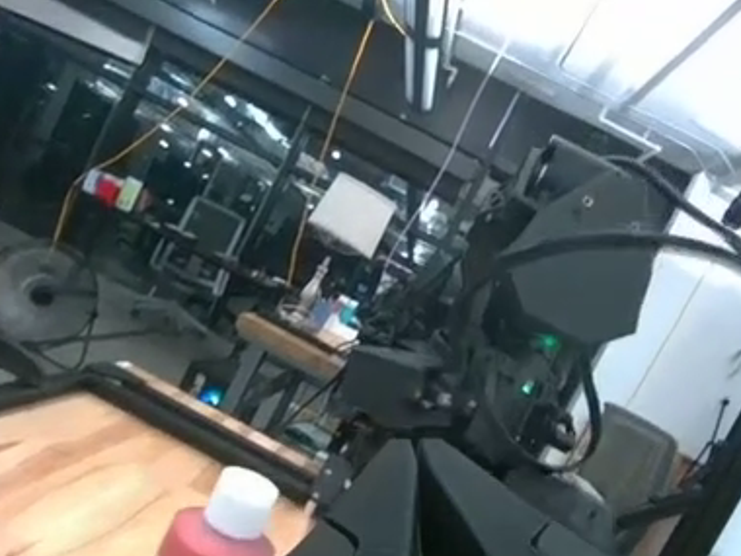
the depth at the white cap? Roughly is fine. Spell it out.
two hundred seventy-two millimetres
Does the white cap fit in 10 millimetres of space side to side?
nope
